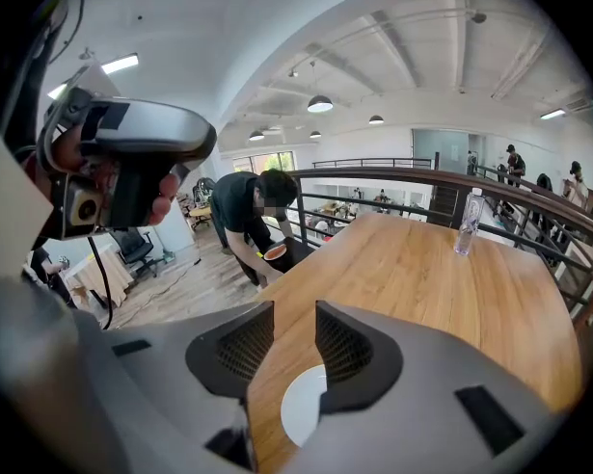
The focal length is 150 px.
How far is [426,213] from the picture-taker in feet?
2.057

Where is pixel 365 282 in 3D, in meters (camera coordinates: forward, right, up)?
(0.355, 0.183, -0.121)

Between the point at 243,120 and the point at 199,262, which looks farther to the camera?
the point at 243,120

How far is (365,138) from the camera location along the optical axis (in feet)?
14.087

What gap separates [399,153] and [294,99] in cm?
379.3

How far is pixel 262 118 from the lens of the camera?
398.7 centimetres

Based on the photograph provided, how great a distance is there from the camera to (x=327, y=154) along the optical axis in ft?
18.492

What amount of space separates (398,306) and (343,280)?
150 millimetres

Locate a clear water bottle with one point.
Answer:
(470, 222)

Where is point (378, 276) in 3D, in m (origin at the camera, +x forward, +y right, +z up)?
(0.366, 0.226, -0.109)

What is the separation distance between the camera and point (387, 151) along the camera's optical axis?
4113mm

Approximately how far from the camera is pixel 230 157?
4389 mm

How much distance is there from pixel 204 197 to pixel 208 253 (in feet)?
2.776

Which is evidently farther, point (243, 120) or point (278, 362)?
point (243, 120)

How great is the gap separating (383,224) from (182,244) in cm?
299.2

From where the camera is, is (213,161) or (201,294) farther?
(213,161)

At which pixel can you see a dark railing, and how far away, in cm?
[397,173], 64.8 cm

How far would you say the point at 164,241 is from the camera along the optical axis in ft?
6.714

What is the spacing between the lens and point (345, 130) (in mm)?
4516
